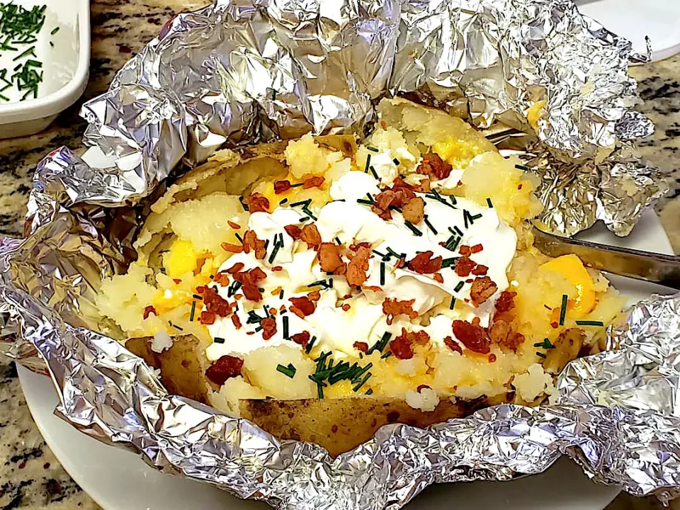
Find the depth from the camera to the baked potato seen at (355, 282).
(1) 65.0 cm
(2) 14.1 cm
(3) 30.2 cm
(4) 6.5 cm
3
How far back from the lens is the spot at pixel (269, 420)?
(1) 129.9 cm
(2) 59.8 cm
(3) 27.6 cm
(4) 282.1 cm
3
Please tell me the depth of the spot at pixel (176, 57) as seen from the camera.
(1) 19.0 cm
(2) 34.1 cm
2
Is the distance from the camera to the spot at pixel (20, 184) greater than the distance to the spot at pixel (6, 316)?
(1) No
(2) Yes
2
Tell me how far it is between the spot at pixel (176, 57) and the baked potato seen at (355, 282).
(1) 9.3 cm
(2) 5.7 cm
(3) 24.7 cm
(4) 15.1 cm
1
